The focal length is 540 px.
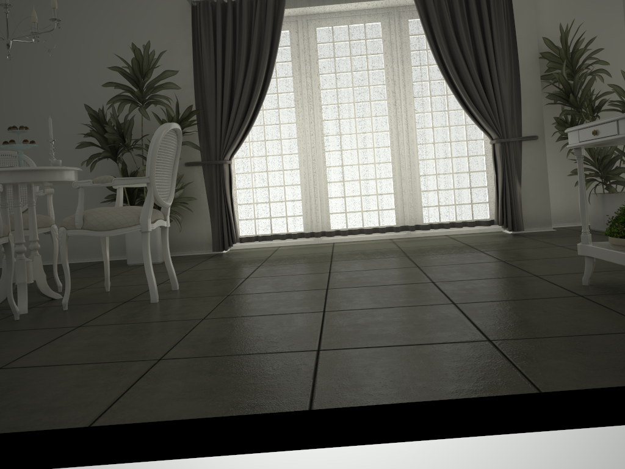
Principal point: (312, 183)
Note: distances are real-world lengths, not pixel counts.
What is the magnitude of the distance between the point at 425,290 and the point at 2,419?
2.02 m

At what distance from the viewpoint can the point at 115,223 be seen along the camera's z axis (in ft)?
10.1

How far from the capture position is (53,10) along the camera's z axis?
336 centimetres

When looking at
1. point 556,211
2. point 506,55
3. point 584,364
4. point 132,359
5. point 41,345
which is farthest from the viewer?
point 556,211

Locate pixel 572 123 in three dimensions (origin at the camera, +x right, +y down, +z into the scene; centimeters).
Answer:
(255, -59, 528)

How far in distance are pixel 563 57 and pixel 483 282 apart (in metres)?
3.33

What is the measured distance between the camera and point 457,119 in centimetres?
544

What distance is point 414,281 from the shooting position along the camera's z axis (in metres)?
3.18

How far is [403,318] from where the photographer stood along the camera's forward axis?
2.33m

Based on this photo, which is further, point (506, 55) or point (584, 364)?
point (506, 55)

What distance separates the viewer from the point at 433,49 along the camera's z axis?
5326 mm

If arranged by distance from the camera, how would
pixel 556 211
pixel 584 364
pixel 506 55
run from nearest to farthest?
pixel 584 364, pixel 506 55, pixel 556 211

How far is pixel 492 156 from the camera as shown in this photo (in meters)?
5.30

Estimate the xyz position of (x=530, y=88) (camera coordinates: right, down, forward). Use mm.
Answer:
(2230, -967, 5507)

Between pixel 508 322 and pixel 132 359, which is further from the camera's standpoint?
pixel 508 322

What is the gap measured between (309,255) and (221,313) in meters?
2.20

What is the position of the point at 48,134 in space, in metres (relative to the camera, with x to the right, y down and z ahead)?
(-2.83, -0.52, 5.78)

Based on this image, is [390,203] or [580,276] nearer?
[580,276]

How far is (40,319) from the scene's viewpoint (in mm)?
2871

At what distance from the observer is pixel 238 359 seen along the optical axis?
1918 millimetres

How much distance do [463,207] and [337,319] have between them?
346cm

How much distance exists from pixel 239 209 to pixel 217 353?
3.59m

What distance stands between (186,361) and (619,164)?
4.82 metres
